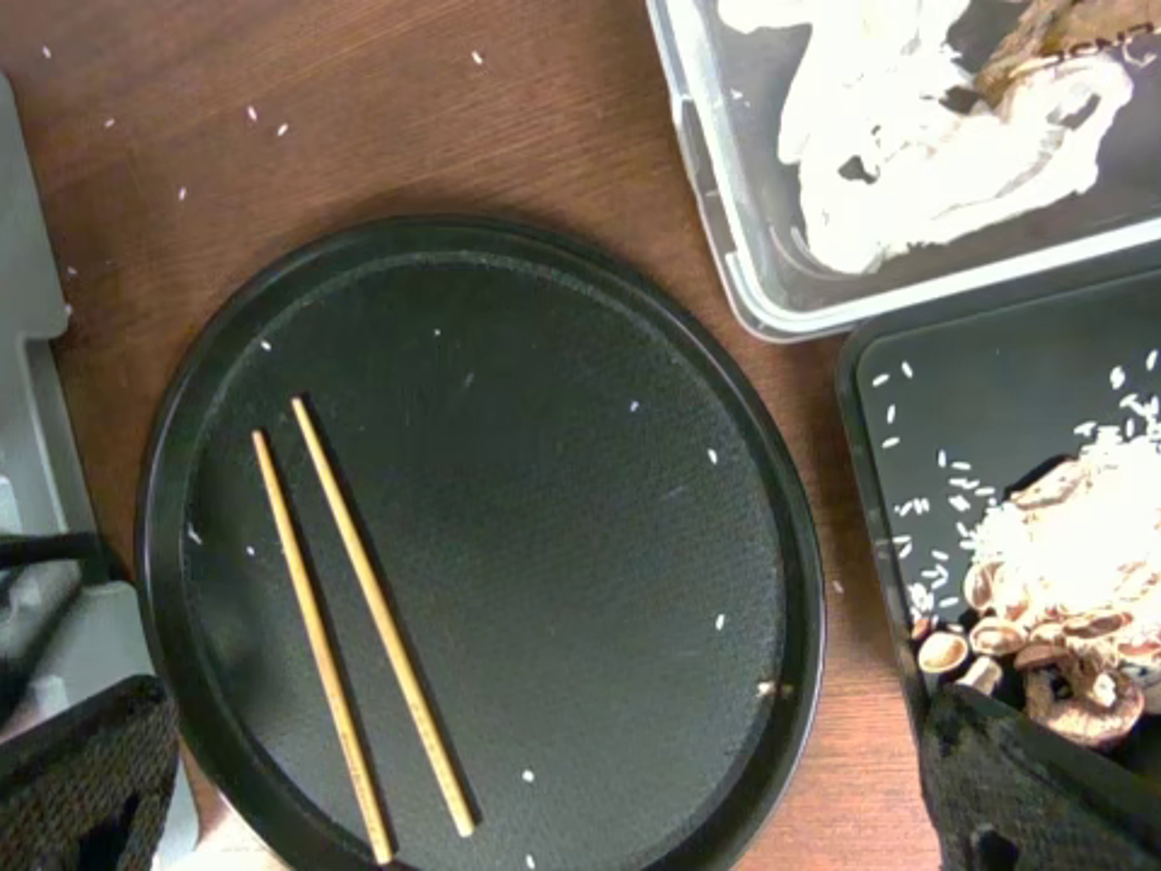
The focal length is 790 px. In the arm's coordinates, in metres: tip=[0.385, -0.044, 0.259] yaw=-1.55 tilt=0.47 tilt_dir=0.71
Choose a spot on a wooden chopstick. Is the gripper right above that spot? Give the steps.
Wooden chopstick: pixel (257, 436)
Spot straight below the gripper: (733, 475)
Error right in the picture ≈ -0.249 m
Error up in the picture ≈ 0.009 m
Picture right, in the arm's axes = (cos(yaw), sin(yaw)) = (cos(-1.55), sin(-1.55)) = (0.021, -1.000)
Picture up, in the arm's axes = (-sin(yaw), cos(yaw)) = (1.000, 0.021)
Move = error right × picture right + error up × picture up = -0.249 × (0.021, -1.000) + 0.009 × (1.000, 0.021) = (0.004, 0.249) m
New position = tip + move = (0.385, -0.044) + (0.004, 0.249) = (0.389, 0.205) m
Length of the move = √(0.004² + 0.249²) = 0.249 m
Lined up (within 0.02 m)? 0.249 ≥ 0.02, so no
